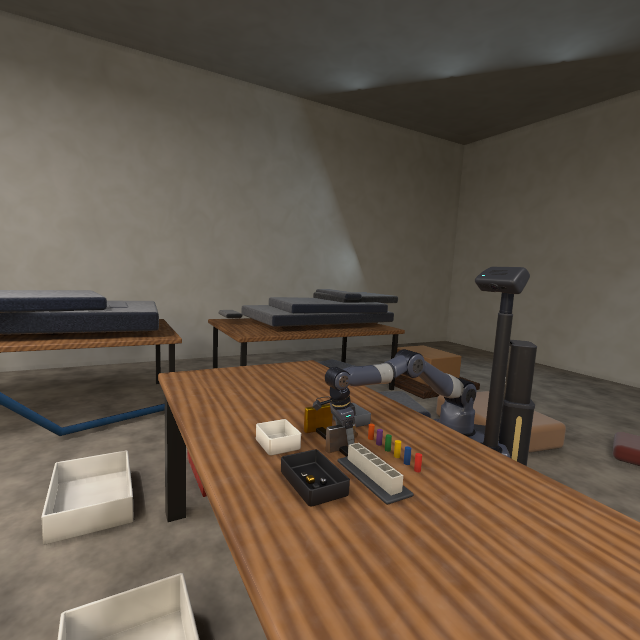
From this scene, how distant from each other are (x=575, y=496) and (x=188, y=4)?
532.6 centimetres

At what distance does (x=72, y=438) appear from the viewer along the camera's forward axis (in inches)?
122.46

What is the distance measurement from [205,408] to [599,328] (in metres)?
6.419

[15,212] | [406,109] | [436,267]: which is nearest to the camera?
[15,212]

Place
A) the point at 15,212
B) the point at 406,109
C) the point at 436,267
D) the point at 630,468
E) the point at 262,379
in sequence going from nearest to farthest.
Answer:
1. the point at 262,379
2. the point at 630,468
3. the point at 15,212
4. the point at 406,109
5. the point at 436,267

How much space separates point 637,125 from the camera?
539.7 cm

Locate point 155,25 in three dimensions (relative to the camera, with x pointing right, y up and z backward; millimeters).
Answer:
(-1925, 3447, -4439)

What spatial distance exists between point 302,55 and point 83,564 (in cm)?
562.2

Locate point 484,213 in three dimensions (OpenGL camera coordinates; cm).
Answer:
(330.3, 213.8, -761.4)

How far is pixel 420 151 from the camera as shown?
746.6 cm

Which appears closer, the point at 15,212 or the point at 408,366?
the point at 408,366

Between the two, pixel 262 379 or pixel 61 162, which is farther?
pixel 61 162

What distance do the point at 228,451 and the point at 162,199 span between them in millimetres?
5001

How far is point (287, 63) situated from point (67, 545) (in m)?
5.679

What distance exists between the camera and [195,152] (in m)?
5.492

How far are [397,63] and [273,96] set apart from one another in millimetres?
1981

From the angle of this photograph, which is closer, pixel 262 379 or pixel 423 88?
pixel 262 379

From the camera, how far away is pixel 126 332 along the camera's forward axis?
364.2cm

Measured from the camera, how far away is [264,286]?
629.2 cm

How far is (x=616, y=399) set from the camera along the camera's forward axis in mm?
4861

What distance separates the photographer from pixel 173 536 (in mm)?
2059

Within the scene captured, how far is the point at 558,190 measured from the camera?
635.9 cm

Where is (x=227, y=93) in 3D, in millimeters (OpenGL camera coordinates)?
(-1363, 3339, -5590)
